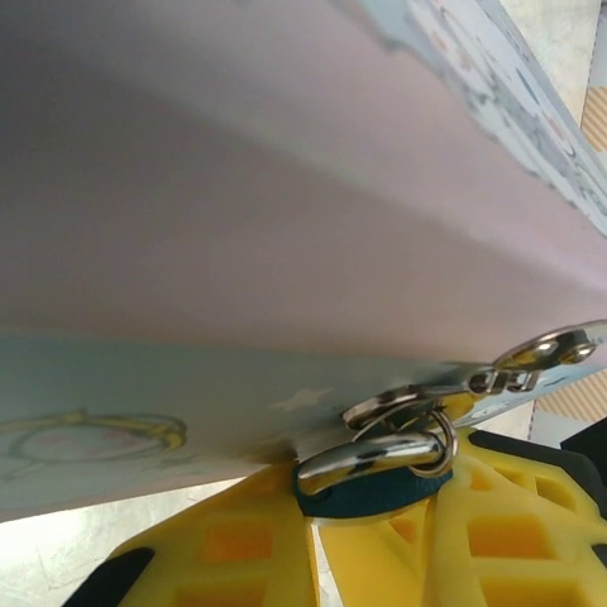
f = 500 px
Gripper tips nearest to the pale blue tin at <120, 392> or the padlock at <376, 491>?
Closest is the padlock.

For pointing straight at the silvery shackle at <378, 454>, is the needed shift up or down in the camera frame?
Shift up.

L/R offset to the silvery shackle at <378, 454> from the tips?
0.001 m right, roughly.

